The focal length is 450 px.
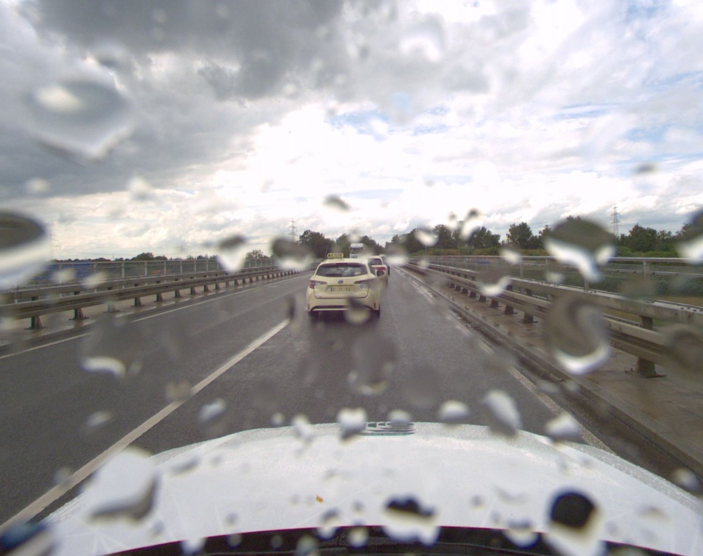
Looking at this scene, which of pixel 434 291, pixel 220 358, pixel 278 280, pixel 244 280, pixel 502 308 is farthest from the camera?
pixel 278 280

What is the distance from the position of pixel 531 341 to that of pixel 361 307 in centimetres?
408

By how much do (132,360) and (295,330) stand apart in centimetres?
324

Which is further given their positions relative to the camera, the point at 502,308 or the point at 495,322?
the point at 502,308

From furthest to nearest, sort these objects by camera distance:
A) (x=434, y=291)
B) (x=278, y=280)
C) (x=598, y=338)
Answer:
(x=278, y=280) > (x=434, y=291) > (x=598, y=338)

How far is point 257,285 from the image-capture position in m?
23.6

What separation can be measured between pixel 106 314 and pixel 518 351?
33.8 feet

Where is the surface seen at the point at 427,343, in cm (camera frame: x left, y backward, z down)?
(-131, -759, 107)

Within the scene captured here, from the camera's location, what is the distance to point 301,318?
11038 millimetres

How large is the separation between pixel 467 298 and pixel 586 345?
7.42 m

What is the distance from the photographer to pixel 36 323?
32.1 ft

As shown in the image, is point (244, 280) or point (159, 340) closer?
point (159, 340)

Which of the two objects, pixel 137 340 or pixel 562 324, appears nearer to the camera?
pixel 562 324

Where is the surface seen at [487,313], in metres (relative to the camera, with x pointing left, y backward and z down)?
(-3.22, -10.51, 0.81)

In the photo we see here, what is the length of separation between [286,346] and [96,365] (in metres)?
2.72

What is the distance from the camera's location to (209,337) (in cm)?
879

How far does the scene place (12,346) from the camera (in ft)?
26.7

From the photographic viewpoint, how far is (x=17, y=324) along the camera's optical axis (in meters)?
10.4

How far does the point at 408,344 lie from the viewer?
743 centimetres

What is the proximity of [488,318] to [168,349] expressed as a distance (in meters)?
6.30

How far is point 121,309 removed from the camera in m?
13.3

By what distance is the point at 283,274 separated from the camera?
33.9m

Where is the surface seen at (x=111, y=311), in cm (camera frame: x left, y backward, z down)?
(639, -1248, 84)
